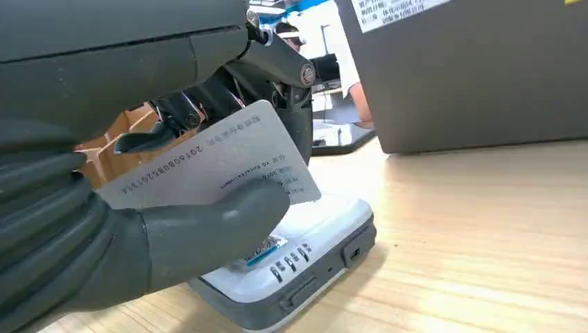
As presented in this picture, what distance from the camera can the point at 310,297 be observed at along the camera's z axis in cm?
12.8

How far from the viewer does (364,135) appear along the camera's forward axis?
17.67 inches

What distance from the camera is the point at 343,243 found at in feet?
0.463

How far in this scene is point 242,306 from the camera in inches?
4.51

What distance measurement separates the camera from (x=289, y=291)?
0.121m

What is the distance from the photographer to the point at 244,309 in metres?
0.115

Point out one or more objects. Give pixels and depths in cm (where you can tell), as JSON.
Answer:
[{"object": "sensor", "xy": [305, 260], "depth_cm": 12.8}, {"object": "white card", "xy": [214, 163]}]
